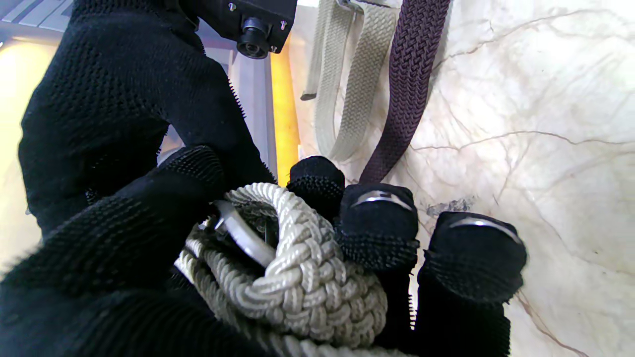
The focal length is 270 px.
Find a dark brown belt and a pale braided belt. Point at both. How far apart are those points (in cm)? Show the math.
Dark brown belt: pixel (422, 15), depth: about 18.5 cm
Pale braided belt: pixel (338, 145), depth: about 32.3 cm
Gap in the image plane: about 8.1 cm
Depth gap = 32.3 - 18.5 = 13.8 cm
Distance = sqrt(gap in the image plane^2 + depth gap^2) = sqrt(8.1^2 + 13.8^2) = 16.0 cm
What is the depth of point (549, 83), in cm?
12.9
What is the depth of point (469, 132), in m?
0.174
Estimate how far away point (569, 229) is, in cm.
12.0
